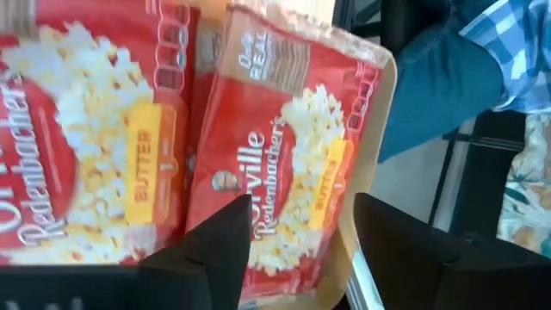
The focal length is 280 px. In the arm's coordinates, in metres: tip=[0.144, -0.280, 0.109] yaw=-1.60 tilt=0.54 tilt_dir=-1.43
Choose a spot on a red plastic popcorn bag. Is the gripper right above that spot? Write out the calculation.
Red plastic popcorn bag: at (297, 77)
Spot straight below the gripper: (246, 170)
Error right in the image: about 0.032 m
Error up in the image: about 0.050 m
Image right, in the arm's axes = (cos(yaw), sin(yaw)) = (cos(-1.60), sin(-1.60)) = (-0.029, -1.000)
Image up, in the arm's axes = (-sin(yaw), cos(yaw)) = (1.000, -0.029)
Move = error right * image right + error up * image up = 0.032 * (-0.029, -1.000) + 0.050 * (1.000, -0.029) = (0.049, -0.033) m
Goal = tip + move = (0.144, -0.280) + (0.049, -0.033) = (0.193, -0.313) m
Distance to move = sqrt(0.049^2 + (-0.033)^2) = 0.059 m
Lined up (within 0.02 m)? 0.059 >= 0.02, so no
